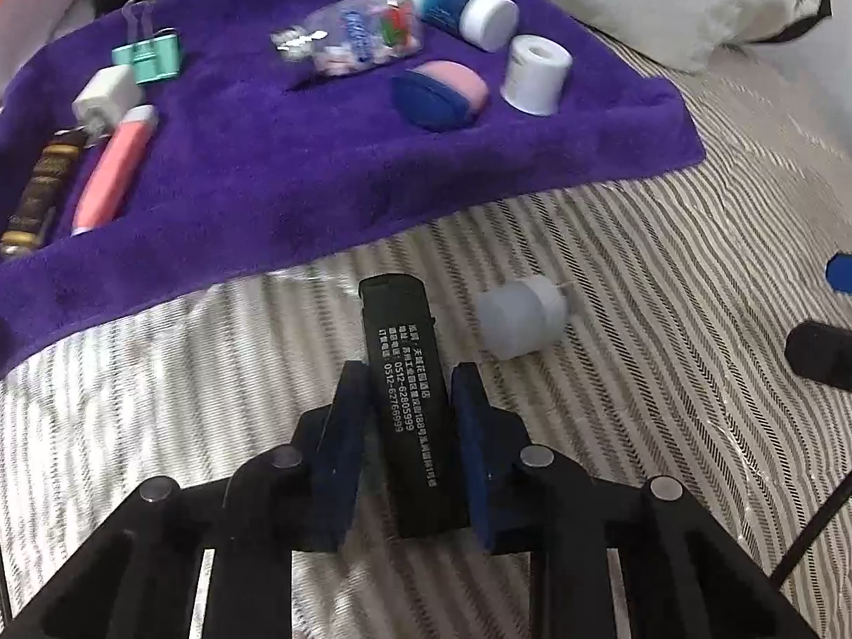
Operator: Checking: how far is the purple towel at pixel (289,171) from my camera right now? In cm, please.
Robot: About 12 centimeters.
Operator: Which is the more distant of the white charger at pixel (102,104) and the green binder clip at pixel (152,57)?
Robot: The green binder clip.
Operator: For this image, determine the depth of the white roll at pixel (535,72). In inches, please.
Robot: About 7 inches.
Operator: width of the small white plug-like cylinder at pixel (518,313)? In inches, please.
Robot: About 1 inch.
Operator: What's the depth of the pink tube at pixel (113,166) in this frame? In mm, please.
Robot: About 152 millimeters.
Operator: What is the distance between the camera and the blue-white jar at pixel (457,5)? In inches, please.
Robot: About 9 inches.
